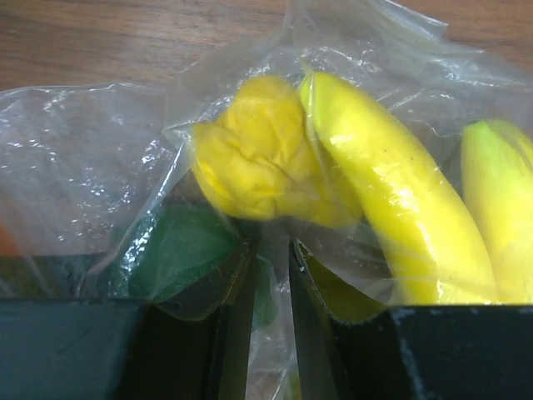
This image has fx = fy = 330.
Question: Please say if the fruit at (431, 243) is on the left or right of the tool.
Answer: right

